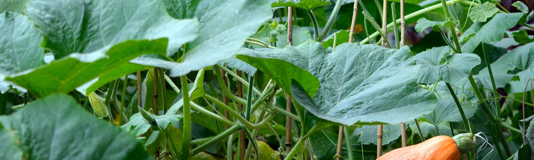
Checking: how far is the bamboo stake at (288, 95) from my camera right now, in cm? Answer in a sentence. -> The depth is 101.7 centimetres.
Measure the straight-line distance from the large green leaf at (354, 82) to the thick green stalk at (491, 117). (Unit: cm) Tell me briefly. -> About 46.2 centimetres apart.
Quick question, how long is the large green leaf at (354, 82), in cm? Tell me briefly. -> Somewhere around 28.1 centimetres.
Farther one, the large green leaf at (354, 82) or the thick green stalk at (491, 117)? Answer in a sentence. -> I think the thick green stalk.
